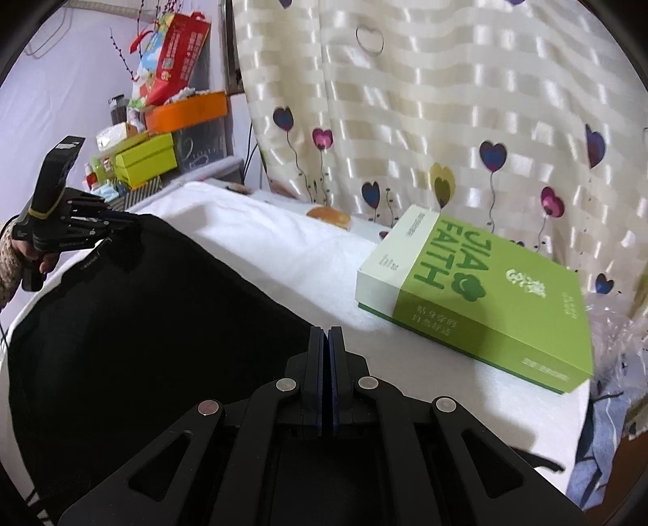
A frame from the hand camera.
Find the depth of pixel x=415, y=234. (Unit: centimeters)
Approximately 23.1 centimeters.
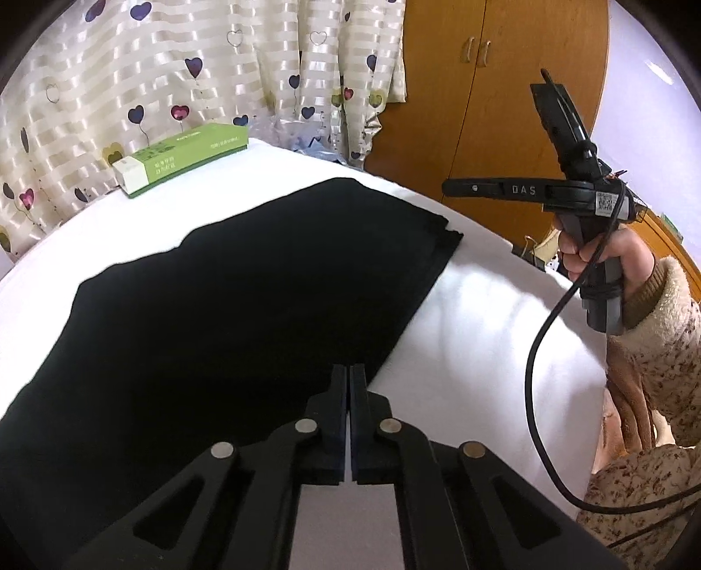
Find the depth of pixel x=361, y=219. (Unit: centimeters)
Approximately 25.8 centimeters.
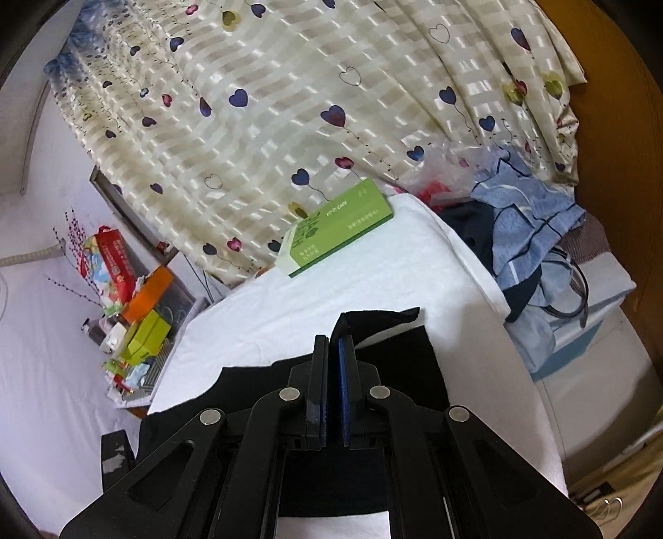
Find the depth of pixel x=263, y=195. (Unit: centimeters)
Approximately 66.9 centimeters.
